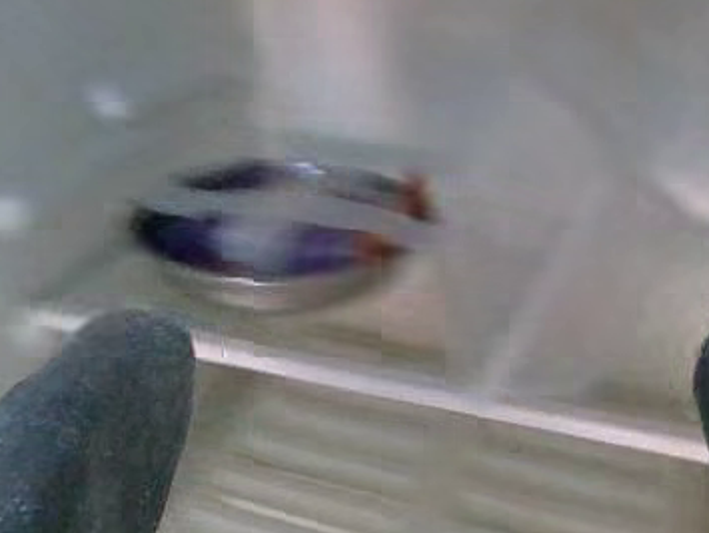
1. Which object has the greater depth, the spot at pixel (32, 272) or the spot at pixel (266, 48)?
the spot at pixel (266, 48)
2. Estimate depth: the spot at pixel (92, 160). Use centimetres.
39.1 centimetres
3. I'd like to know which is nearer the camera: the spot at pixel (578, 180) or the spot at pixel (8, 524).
the spot at pixel (8, 524)
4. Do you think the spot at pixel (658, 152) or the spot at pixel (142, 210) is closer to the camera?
the spot at pixel (142, 210)
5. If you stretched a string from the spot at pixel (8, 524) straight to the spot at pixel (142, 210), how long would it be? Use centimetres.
32.8 centimetres
